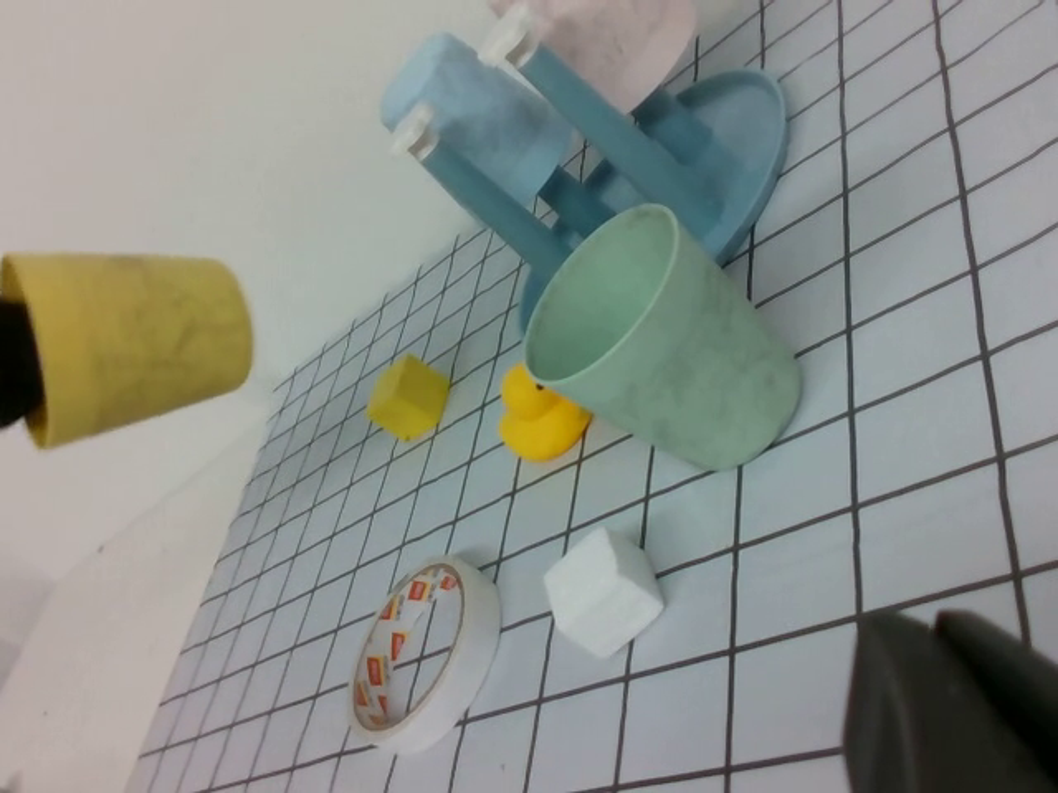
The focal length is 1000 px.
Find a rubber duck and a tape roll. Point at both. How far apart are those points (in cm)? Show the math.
Rubber duck: pixel (541, 425), depth ≈ 44.4 cm
Tape roll: pixel (447, 582), depth ≈ 45.8 cm
Difference in the image plane ≈ 8.4 cm
Depth difference = 45.8 - 44.4 = 1.4 cm
Total distance = √(difference in the image plane² + depth difference²) = √(8.4² + 1.4²) = 8.5 cm
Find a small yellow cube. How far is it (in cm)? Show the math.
Pixel: (409, 395)
Edge pixels: (388, 431), (428, 369)
Apparent size = √((428 - 388)² + (431 - 369)²) = 74 px
True size ≈ 4.3 cm
Distance = focal length × true size / apparent size = 1000 × 4.3 / 74 = 58.1 cm
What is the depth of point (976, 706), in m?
0.091
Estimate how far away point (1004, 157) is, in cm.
34.2
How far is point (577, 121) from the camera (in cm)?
41.8
